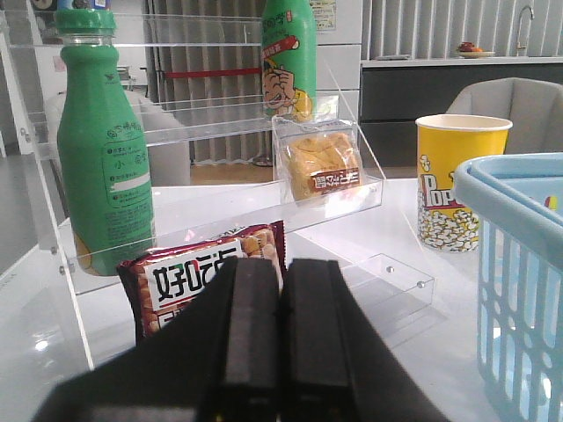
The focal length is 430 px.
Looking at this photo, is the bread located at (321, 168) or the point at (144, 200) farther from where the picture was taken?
bread located at (321, 168)

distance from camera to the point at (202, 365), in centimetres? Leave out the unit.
6.9

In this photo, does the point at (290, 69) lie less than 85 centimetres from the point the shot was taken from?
Yes

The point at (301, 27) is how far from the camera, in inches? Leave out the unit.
19.0

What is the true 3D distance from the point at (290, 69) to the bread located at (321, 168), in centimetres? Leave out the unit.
12.0

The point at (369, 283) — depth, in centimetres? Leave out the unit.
53.3

